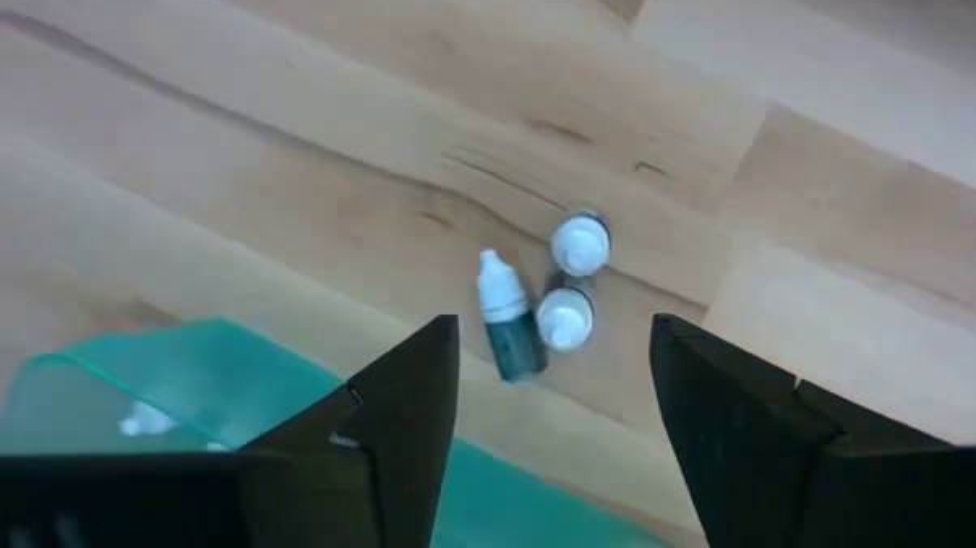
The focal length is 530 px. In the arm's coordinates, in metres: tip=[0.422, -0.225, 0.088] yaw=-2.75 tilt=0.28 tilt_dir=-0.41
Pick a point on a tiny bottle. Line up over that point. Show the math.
Tiny bottle: at (568, 305)
Going straight down, the gripper lands at: (584, 287)
Offset right in the picture ≈ -0.005 m
Offset up in the picture ≈ -0.007 m
Picture right, in the arm's axes = (cos(yaw), sin(yaw)) = (cos(-2.75), sin(-2.75)) = (-0.924, -0.382)
Picture up, in the arm's axes = (-sin(yaw), cos(yaw)) = (0.382, -0.924)
Move = offset right × picture right + offset up × picture up = -0.005 × (-0.924, -0.382) + (-0.007) × (0.382, -0.924) = (0.002, 0.008) m
Goal = tip + move = (0.422, -0.225) + (0.002, 0.008) = (0.424, -0.217) m
Length of the move = √(0.002² + 0.008²) = 0.008 m
Lined up already (within 0.02 m)? 0.008 < 0.02, so yes
